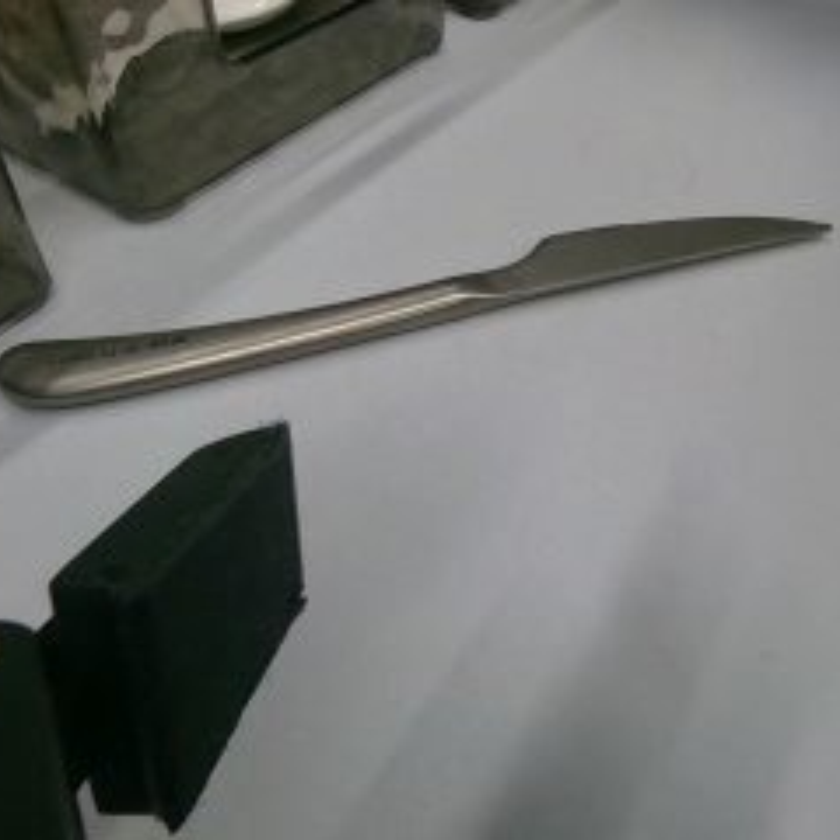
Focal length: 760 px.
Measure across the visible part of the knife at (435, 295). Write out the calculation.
Physical span ≈ 22.6 cm
Endpoints: (1, 385), (806, 220)
Apparent span = √((806 − 1)² + (385 − 220)²) = 822 px
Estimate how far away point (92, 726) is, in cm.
6.5
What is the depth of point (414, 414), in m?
0.175
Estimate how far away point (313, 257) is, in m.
0.206
